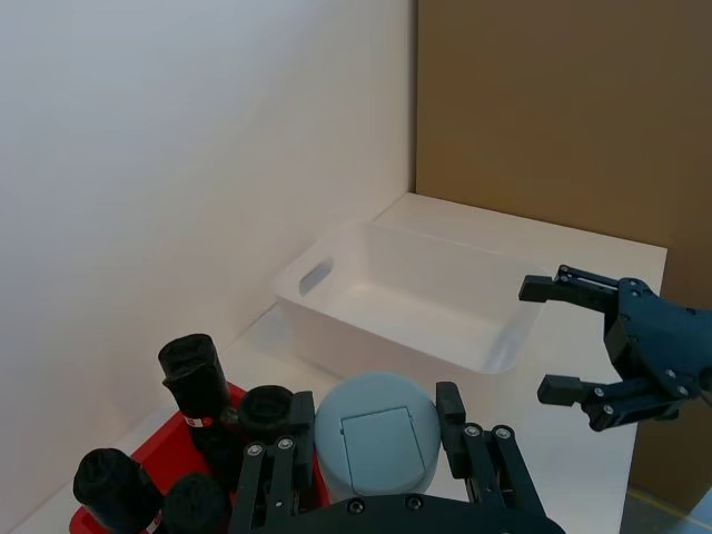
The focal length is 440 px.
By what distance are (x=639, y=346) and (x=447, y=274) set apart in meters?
0.37

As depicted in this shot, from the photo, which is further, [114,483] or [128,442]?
[128,442]

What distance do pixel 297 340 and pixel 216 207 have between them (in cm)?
19.4

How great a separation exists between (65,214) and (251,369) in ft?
0.95

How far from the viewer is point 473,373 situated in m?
0.41

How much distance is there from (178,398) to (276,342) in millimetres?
234

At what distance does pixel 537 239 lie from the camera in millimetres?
797

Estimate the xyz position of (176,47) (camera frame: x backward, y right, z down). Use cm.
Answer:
(-43.8, -18.3, -21.5)

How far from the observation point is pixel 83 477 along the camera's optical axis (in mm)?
293

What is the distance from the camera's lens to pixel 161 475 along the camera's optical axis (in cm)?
41.8

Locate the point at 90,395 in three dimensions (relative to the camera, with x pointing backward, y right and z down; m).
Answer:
(-0.457, -0.282, 0.142)

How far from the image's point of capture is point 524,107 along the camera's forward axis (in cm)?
76.9

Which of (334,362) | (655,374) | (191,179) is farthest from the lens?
(334,362)

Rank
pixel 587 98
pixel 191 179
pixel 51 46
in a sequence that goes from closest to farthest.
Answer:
1. pixel 51 46
2. pixel 191 179
3. pixel 587 98

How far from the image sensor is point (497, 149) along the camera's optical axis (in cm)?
82.8

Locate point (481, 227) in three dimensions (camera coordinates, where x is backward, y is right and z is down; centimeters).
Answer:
(-84.1, 23.6, -6.3)

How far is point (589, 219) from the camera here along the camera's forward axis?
798 mm

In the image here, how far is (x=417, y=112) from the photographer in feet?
2.91

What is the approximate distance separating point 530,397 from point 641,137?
1.548 ft

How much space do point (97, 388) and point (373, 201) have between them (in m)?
0.57

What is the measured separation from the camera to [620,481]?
0.43 meters

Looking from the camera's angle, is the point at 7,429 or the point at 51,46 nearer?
the point at 51,46

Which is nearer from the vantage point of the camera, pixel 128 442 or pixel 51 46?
pixel 51 46
